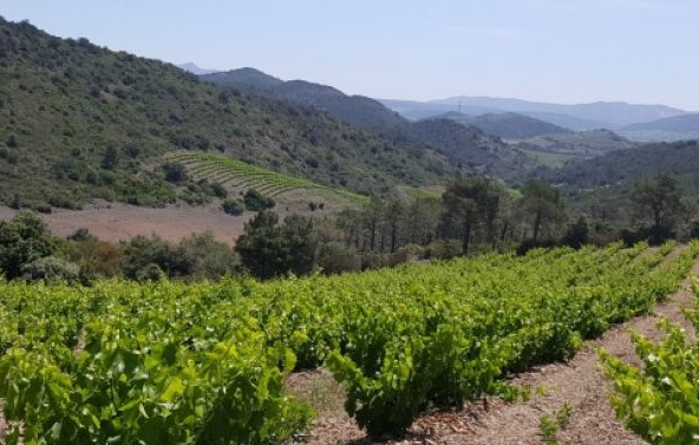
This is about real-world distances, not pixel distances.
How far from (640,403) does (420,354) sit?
3.73m

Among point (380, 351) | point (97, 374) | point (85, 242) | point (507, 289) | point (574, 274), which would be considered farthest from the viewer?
point (85, 242)

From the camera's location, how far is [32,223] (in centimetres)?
5010

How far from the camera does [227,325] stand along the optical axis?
9.81 m

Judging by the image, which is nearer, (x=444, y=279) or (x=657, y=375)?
(x=657, y=375)

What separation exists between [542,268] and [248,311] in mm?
28503

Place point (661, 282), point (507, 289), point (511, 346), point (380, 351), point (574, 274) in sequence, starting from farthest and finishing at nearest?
point (574, 274) > point (661, 282) > point (507, 289) > point (511, 346) > point (380, 351)

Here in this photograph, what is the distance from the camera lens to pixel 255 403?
597 cm

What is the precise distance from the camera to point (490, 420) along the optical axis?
1039 cm

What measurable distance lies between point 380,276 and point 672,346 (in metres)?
26.7

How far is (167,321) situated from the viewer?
951cm

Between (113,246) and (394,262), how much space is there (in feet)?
76.1

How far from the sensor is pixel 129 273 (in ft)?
175

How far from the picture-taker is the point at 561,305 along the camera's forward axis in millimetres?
18486

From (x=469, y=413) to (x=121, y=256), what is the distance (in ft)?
159

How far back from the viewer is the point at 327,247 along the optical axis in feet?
210

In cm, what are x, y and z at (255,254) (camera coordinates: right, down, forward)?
(-696, 235, 5754)

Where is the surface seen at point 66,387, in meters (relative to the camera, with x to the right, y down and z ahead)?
(-1.93, 1.13, 5.32)

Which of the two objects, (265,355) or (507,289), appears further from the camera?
(507,289)

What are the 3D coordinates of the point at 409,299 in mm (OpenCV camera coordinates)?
(1130, 1454, 14817)

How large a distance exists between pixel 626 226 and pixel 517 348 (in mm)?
67240

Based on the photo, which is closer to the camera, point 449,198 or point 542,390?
point 542,390

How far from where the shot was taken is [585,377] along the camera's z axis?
15.0m
